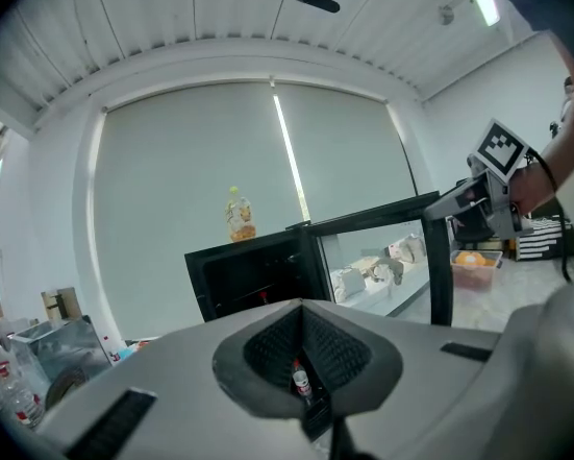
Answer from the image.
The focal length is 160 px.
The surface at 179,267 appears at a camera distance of 1.01 meters.
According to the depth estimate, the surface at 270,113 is 1.23 meters from the camera.
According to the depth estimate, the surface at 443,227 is 0.19 meters from the camera.
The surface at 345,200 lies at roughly 1.38 meters from the camera.
